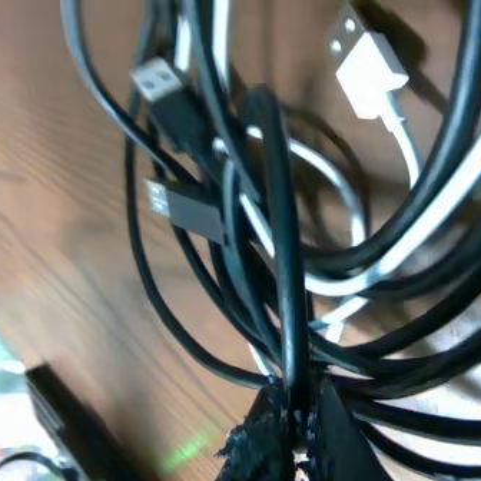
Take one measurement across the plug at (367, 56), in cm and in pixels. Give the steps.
True span ≈ 1.5 cm
Edge pixels: (336, 75), (390, 44)
Span in pixels = √((390 - 336)² + (75 - 44)²) = 62 px
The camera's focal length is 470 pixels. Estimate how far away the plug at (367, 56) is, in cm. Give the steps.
Distance from the camera = focal length × true span / span in pixels = 470 × 1.5 / 62 = 11.4 cm
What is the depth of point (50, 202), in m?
0.31
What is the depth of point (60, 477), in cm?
37.5
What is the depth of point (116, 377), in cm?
31.5
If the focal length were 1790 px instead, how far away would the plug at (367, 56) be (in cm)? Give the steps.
Distance from the camera = focal length × true span / span in pixels = 1790 × 1.5 / 62 = 43.3 cm
